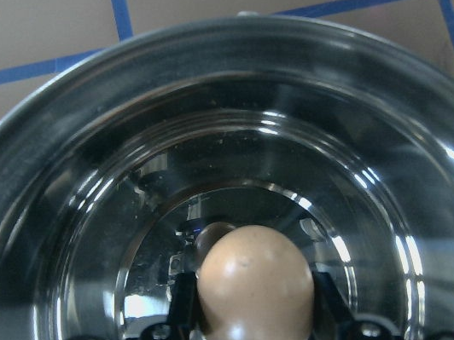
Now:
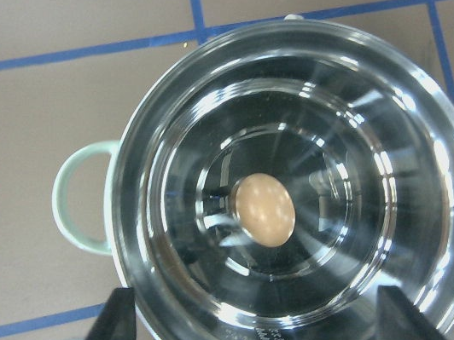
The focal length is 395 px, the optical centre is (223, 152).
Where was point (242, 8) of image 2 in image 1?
[188, 11]
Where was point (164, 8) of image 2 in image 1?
[75, 17]
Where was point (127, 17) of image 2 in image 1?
[22, 32]
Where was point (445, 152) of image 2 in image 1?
out of view
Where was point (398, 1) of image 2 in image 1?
out of view
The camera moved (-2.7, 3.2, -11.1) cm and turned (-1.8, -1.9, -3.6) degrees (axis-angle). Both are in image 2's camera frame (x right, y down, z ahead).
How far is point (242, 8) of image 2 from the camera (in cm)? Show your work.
Same point in image 1: (188, 11)
Lens distortion: small
With the camera's turn undone = (188, 11) rotated by (1.8, 1.9, 3.6) degrees = (210, -4)
Disparity in x = 210 - 242 = -32 px
Pixels from centre = 210 - 223 = -13 px
Depth = (focal length × move right - pixels from centre × move ahead) / disparity = (395 × (-2.7) - (-13) × (-11.1)) / (-32) = (-1066.5 - 144.3) / (-32) = -1210.8 / (-32) = 37.8 cm
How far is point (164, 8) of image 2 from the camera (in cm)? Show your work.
Same point in image 1: (75, 17)
Lens distortion: small
With the camera's turn undone = (75, 17) rotated by (1.8, 1.9, 3.6) degrees = (97, -4)
Disparity in x = 97 - 164 = -67 px
Pixels from centre = 97 - 223 = -126 px
Depth = (focal length × move right - pixels from centre × move ahead) / disparity = (395 × (-2.7) - (-126) × (-11.1)) / (-67) = (-1066.5 - 1398.6) / (-67) = -2465.1 / (-67) = 36.8 cm
